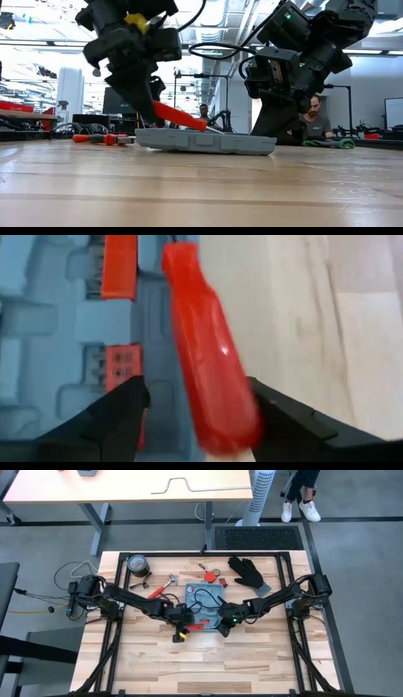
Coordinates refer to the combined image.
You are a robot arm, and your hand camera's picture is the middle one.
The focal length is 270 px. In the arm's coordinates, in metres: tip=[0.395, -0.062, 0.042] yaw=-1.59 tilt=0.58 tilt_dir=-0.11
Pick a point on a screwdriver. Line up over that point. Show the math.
Screwdriver: at (208, 371)
Where the gripper would land: (195, 390)
Gap right in the image ≈ 0.001 m
Gap up in the image ≈ 0.004 m
Image right, in the arm's axes = (cos(yaw), sin(yaw)) = (cos(-1.59), sin(-1.59)) = (-0.019, -1.000)
Image up, in the arm's axes = (-sin(yaw), cos(yaw)) = (1.000, -0.019)
Move = gap right * image right + gap up * image up = 0.001 * (-0.019, -1.000) + 0.004 * (1.000, -0.019) = (0.004, -0.001) m
New position = tip + move = (0.395, -0.062) + (0.004, -0.001) = (0.399, -0.063) m
Length of the move = sqrt(0.004^2 + (-0.001)^2) = 0.004 m
Lined up to begin with (within 0.02 m)? 0.004 < 0.02, so yes
